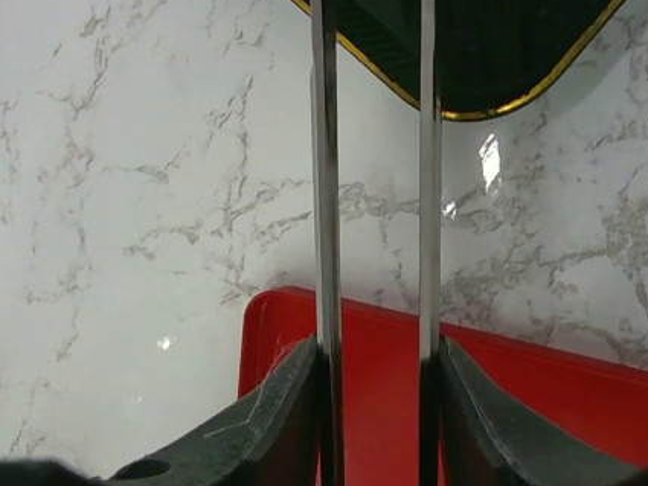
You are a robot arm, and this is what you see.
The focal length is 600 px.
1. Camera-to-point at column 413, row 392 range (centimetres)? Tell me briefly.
The point at column 413, row 392 sits about 19.7 cm away.
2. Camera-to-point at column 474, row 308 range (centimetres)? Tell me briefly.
The point at column 474, row 308 sits about 18.6 cm away.
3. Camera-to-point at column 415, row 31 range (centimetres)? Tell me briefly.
The point at column 415, row 31 sits about 18.5 cm away.
